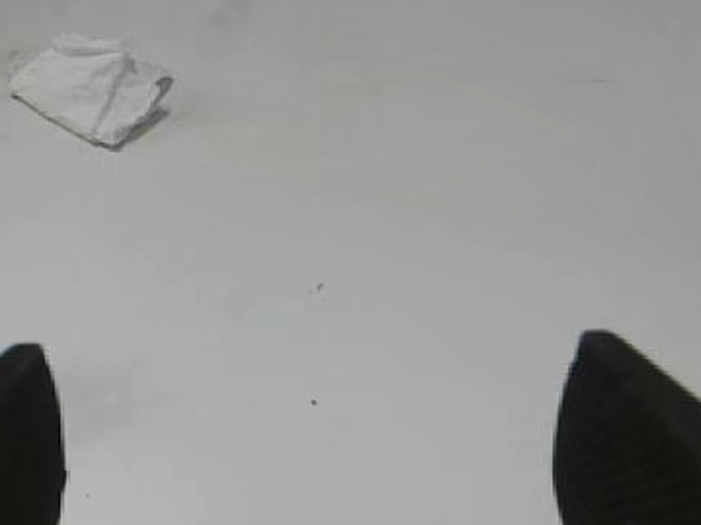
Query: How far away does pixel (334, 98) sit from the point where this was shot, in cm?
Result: Roughly 45.1 cm.
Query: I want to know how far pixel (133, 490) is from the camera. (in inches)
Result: 13.1 in from the camera.
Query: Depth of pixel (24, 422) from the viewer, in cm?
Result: 10.5 cm or so.
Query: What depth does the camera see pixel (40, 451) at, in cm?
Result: Roughly 11.0 cm.
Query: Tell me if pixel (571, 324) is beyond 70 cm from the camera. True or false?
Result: False
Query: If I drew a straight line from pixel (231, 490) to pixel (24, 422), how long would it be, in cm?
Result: 23.7 cm
